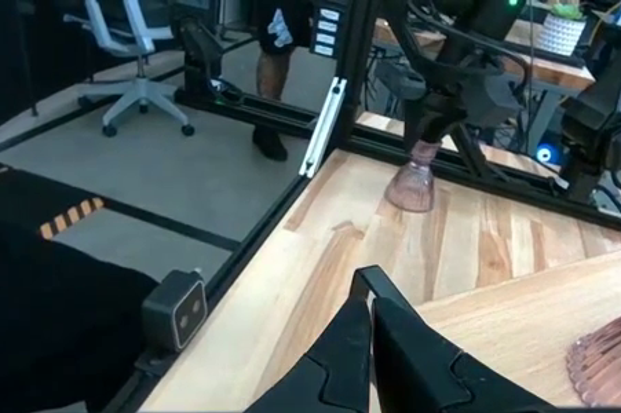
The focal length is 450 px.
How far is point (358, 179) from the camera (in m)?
0.64
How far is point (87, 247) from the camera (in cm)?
164.3
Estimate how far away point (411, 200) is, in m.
0.60
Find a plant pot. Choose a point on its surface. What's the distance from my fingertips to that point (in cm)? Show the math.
Where the fingertips would meet: at (380, 322), depth ≈ 10.9 cm
Plant pot: at (561, 33), depth ≈ 161.0 cm
Ahead = object depth − fingertip depth = 161.0 − 10.9 = 150.1 cm
Right of the fingertips ≈ 79.8 cm
Down from the fingertips ≈ -78.4 cm
Straight-line distance = √(ahead² + right² + down²) = √(150.1² + 79.8² + (-78.4)²) = 187.2 cm
